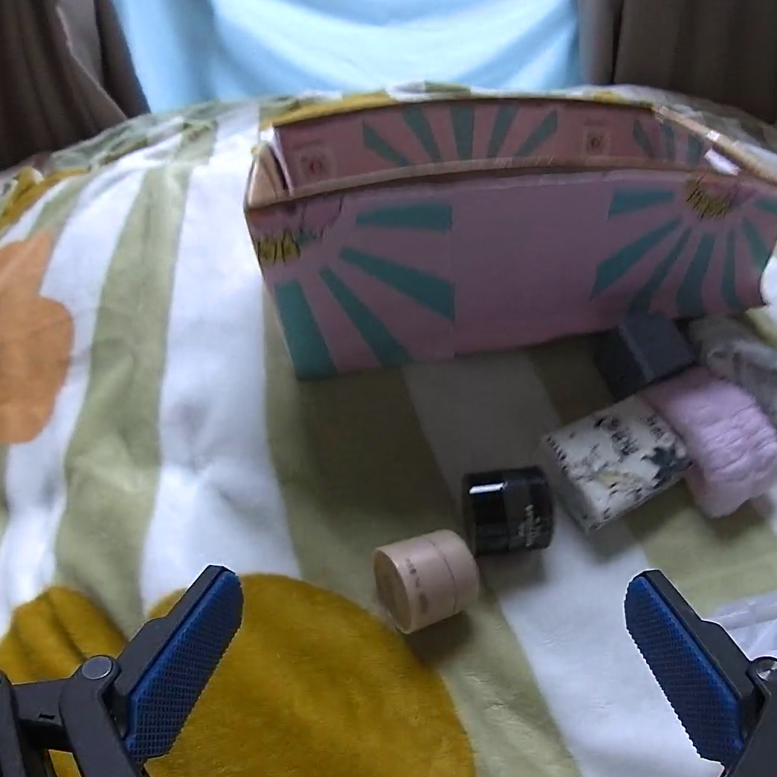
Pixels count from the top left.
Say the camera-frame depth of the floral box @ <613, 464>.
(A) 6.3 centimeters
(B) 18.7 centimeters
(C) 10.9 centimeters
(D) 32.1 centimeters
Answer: (B)
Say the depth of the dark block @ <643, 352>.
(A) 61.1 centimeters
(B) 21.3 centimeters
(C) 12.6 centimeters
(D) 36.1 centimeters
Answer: (B)
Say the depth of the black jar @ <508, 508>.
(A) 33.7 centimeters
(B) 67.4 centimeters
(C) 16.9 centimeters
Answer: (C)
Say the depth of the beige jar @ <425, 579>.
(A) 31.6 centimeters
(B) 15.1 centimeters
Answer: (B)
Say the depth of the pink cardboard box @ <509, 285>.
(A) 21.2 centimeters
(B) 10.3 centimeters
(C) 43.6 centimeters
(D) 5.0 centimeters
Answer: (A)
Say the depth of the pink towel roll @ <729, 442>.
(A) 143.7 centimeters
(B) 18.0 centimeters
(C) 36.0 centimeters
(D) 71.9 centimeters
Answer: (B)
